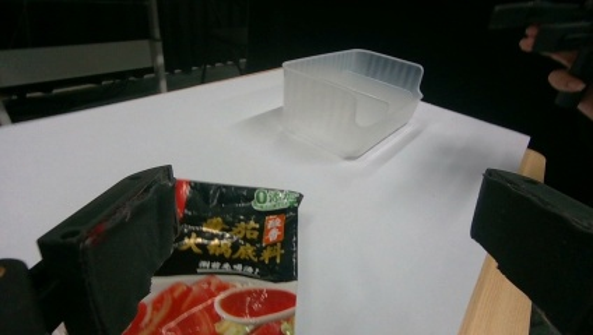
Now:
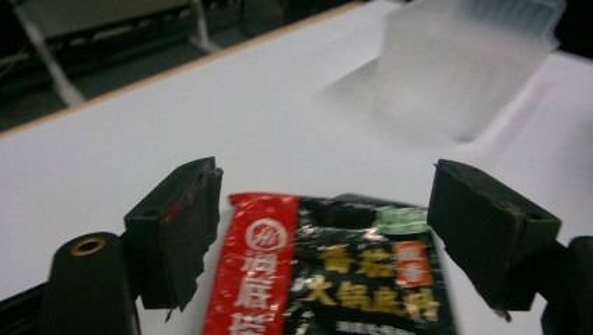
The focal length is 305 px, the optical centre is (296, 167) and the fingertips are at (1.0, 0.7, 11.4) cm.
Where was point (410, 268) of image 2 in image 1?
[271, 232]
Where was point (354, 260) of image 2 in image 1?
[228, 226]
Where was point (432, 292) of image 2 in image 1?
[281, 244]
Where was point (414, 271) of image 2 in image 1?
[273, 234]
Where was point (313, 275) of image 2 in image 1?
[190, 234]
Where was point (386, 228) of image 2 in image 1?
[260, 205]
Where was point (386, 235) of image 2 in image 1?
[258, 211]
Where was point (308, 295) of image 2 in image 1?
[183, 246]
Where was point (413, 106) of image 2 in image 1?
[311, 133]
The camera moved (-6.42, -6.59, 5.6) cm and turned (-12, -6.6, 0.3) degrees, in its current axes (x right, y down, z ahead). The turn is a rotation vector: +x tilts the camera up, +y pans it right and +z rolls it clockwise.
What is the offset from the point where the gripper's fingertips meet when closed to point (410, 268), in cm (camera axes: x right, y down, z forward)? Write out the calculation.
Same point in image 1: (271, 232)
Lens distortion: small
Corrected for the turn = (271, 232) rotated by (12, 6.6, -0.3) degrees = (307, 167)
Parallax in x = 307 - 410 = -103 px
Pixels from centre = 307 - 296 = 11 px
Depth = (focal length * move right - pixels from centre * move ahead) / parallax = (305 * (-6.42) - 11 * 5.6) / (-103) = (-1958.1 - 61.6) / (-103) = -2019.7 / (-103) = 19.6 cm
Right of the camera = (x - centre x) * depth / focal length = (410 - 296) * 19.6 / 305 = 7.3 cm
Down from the camera = (y - centre y) * depth / focal length = (268 - 167) * 19.6 / 305 = 6.5 cm
Offset = (right, down, depth) - fingertips = (7.3, 6.5, 19.6) - (1.0, 0.7, 11.4) = (6.3, 5.8, 8.2) cm
Between the fingers? no
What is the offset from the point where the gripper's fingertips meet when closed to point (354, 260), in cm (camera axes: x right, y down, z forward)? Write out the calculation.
Same point in image 1: (228, 226)
Lens distortion: small
Corrected for the turn = (228, 226) rotated by (12, 6.6, -0.3) degrees = (265, 161)
Parallax in y = 161 - 260 = -99 px
Pixels from centre = 161 - 167 = -6 px
Depth = (focal length * move down - pixels from centre * move ahead) / parallax = (305 * (-6.59) - (-6) * 5.6) / (-99) = (-2009.95 - (-33.6)) / (-99) = -1976.35 / (-99) = 20.0 cm
Right of the camera = (x - centre x) * depth / focal length = (354 - 296) * 20.0 / 305 = 3.8 cm
Down from the camera = (y - centre y) * depth / focal length = (260 - 167) * 20.0 / 305 = 6.1 cm
Offset = (right, down, depth) - fingertips = (3.8, 6.1, 20.0) - (1.0, 0.7, 11.4) = (2.8, 5.4, 8.6) cm
Between the fingers? no
